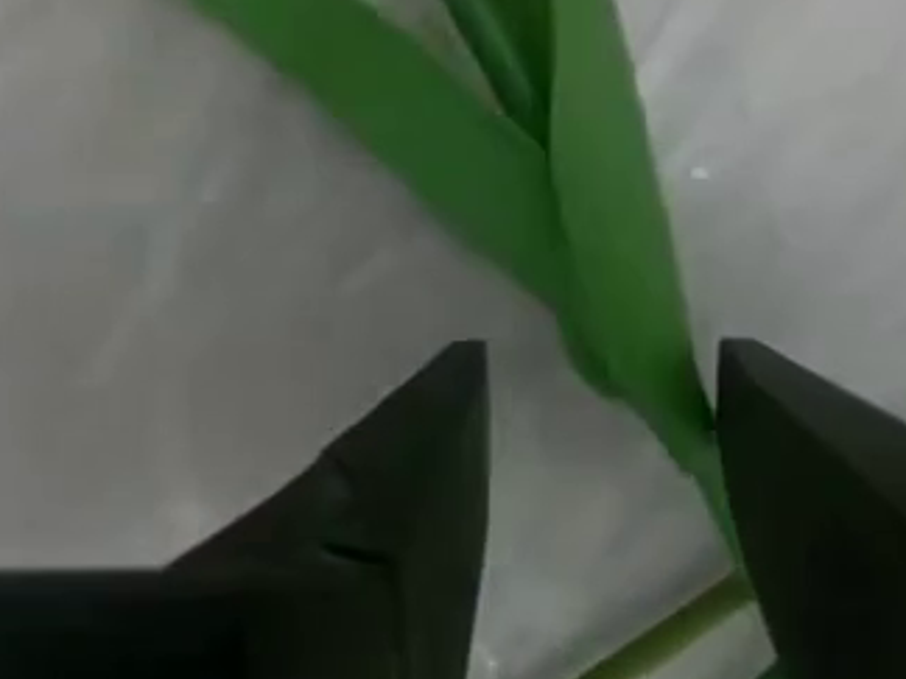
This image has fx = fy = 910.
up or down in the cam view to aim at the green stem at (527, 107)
Up.
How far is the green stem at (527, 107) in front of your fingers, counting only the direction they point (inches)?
0.6 in.
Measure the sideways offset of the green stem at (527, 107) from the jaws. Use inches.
0.4 in left.
